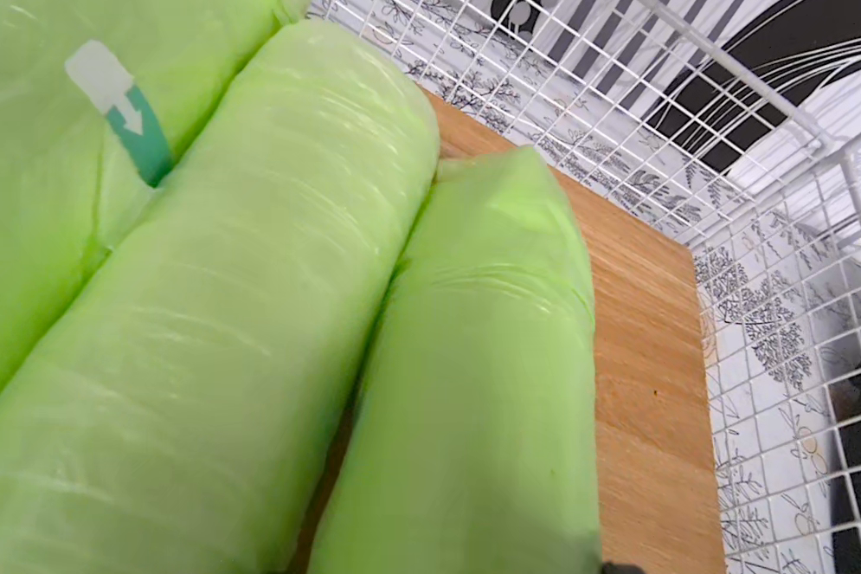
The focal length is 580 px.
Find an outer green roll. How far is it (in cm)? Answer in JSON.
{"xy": [110, 512], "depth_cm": 7.8}
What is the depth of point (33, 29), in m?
0.099
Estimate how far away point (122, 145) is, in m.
0.103
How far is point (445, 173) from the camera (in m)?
0.149
